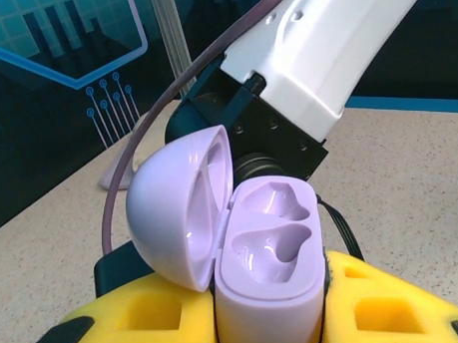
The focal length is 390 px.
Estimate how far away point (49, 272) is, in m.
0.524
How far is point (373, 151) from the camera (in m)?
0.632
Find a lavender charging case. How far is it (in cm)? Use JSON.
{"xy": [255, 234], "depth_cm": 7.7}
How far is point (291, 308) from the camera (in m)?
0.061
